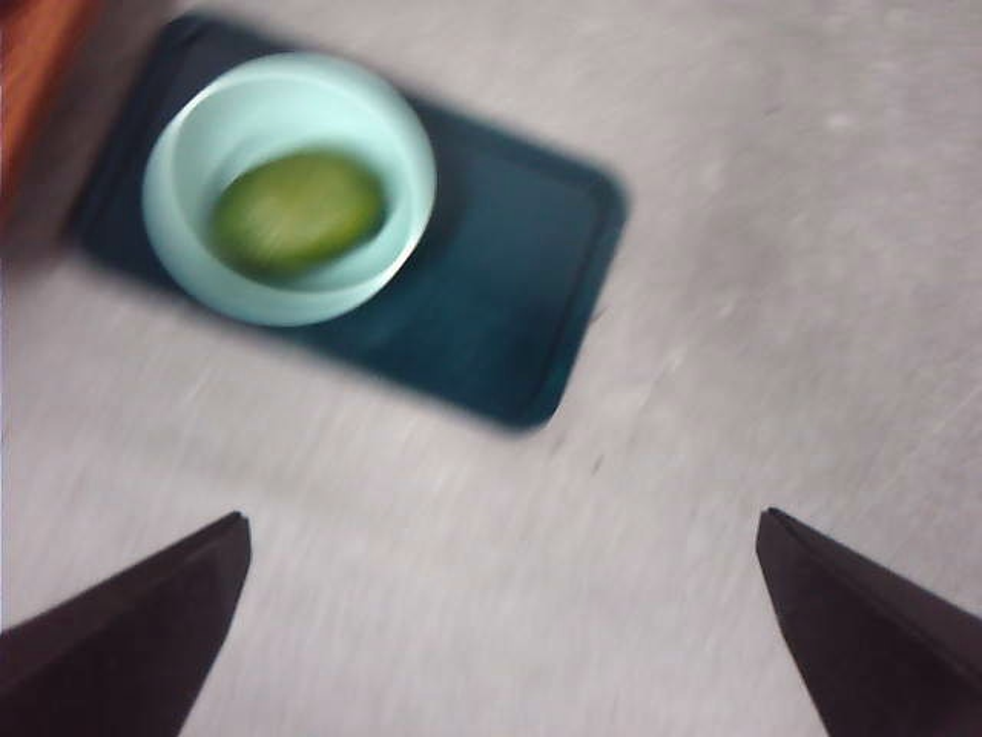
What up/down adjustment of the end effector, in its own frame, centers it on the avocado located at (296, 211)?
Go 0.024 metres up.

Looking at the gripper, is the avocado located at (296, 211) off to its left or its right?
For the avocado located at (296, 211), it's left.

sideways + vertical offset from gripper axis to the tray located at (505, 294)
Shift 0.001 metres right and 0.028 metres down.

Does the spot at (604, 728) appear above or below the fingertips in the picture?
In the picture, the spot at (604, 728) is below the fingertips.

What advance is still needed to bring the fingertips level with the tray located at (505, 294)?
About 0.262 metres.

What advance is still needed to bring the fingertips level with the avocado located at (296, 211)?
It's 0.218 metres.

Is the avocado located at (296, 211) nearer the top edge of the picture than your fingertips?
Yes.

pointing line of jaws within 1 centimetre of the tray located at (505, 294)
No.

